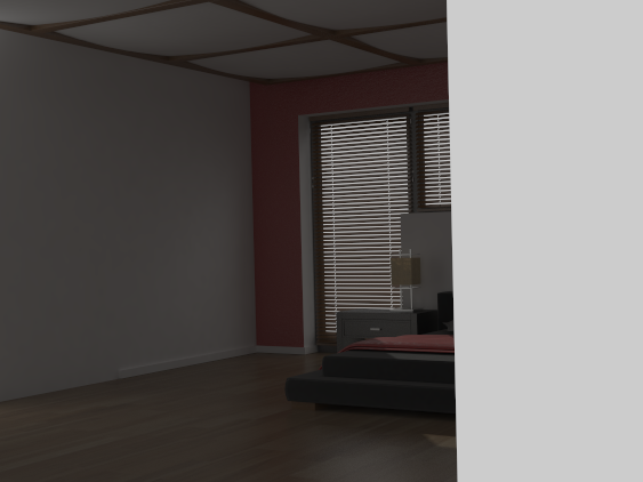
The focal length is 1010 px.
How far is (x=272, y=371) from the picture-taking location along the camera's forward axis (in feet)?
25.5

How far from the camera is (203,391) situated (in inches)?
268

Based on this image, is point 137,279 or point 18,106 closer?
point 18,106

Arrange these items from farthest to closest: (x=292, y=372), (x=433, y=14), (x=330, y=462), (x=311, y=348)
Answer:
(x=311, y=348) > (x=292, y=372) > (x=433, y=14) > (x=330, y=462)

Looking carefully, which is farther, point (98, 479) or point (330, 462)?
point (330, 462)

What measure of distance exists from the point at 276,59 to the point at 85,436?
3.38 meters

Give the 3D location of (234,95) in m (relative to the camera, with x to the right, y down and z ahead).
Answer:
(-0.77, -1.29, 8.95)

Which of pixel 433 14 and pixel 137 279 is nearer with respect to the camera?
pixel 433 14

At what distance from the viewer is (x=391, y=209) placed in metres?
8.75

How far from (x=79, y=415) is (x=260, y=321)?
3356mm

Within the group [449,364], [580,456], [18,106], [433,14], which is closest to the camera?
[580,456]

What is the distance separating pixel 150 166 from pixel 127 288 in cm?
100

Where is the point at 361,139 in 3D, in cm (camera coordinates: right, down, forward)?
(34, -87, 882)

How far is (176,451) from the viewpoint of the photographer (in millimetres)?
4829

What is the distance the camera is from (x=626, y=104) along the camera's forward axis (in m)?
1.26

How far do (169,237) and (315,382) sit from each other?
2.61m

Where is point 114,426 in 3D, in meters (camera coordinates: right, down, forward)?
(-1.14, 1.03, 5.52)

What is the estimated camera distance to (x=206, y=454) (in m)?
4.77

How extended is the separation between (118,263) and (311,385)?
2273 mm

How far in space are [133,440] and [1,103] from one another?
266 centimetres

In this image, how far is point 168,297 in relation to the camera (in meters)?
8.05

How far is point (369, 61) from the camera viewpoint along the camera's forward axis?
7.80 metres

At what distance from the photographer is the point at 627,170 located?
4.14 ft
